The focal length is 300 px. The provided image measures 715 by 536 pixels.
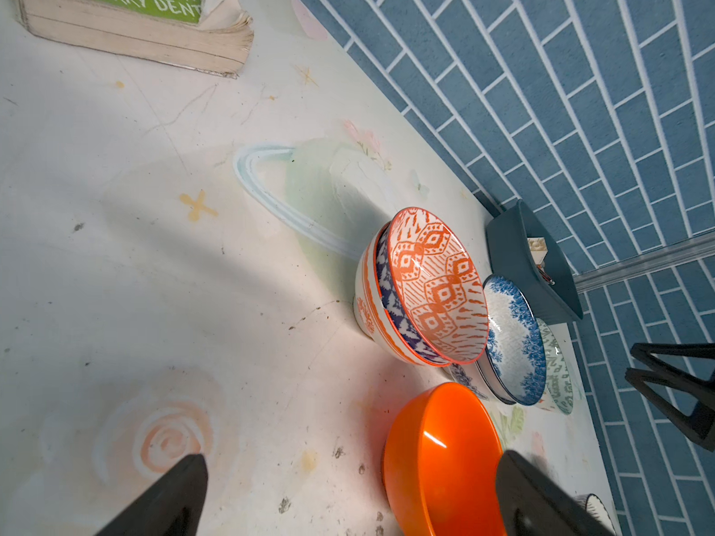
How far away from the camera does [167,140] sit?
0.201 metres

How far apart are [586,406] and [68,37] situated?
91.9 cm

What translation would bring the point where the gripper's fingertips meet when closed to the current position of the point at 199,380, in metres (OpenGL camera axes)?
(-0.086, -0.003, -0.069)

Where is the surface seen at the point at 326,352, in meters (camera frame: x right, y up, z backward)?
(-0.024, -0.062, -0.226)

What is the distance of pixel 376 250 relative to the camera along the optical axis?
21.5cm

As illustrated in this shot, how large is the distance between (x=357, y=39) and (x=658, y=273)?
786mm

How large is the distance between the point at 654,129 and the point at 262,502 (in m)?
0.739

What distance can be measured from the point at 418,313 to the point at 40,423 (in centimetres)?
24.4

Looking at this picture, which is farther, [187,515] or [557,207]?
[557,207]

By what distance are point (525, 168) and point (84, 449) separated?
69.8cm

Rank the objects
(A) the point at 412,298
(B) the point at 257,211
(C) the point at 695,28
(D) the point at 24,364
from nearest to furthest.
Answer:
(D) the point at 24,364 → (B) the point at 257,211 → (A) the point at 412,298 → (C) the point at 695,28

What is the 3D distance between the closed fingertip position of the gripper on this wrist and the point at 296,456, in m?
0.112

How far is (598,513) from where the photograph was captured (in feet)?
1.069

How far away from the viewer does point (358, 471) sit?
208 millimetres

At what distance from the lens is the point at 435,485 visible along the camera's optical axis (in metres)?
0.239

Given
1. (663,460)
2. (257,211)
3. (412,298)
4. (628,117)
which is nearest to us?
(257,211)

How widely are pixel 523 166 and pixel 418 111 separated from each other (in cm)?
23.8

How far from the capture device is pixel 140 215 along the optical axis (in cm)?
17.2

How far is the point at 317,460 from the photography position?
19.0 cm

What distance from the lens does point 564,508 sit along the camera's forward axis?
0.220ft

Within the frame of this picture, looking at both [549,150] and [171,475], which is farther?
[549,150]

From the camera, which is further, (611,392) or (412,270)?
(611,392)

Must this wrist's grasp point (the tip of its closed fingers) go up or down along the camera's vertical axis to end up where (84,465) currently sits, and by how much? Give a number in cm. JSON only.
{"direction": "down", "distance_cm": 2.2}

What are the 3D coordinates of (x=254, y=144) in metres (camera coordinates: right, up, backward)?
(-0.086, 0.095, -0.253)

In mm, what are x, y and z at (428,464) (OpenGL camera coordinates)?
(60, -156, -246)

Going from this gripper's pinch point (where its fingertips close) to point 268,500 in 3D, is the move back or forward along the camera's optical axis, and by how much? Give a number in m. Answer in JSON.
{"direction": "forward", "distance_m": 0.070}

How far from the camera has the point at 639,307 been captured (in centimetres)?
69.4
